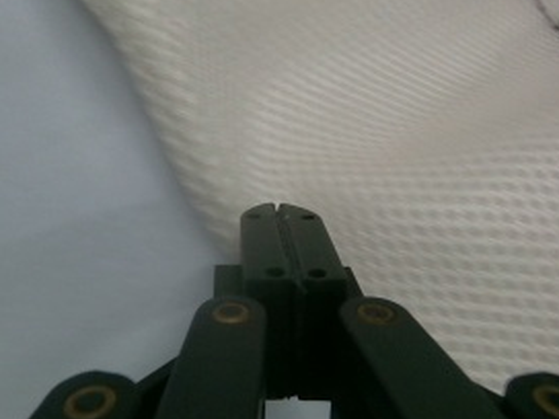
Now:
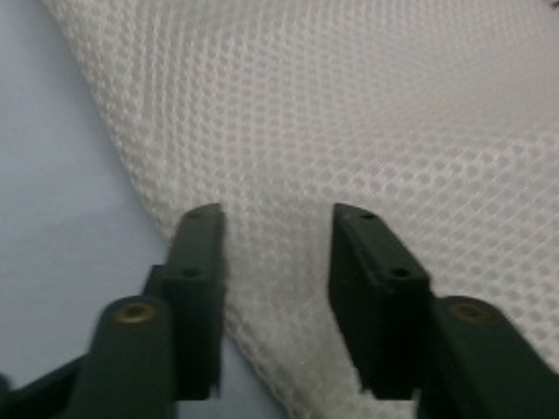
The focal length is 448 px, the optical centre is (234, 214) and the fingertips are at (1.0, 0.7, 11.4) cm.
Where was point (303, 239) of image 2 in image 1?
[353, 246]
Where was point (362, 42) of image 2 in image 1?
[390, 66]
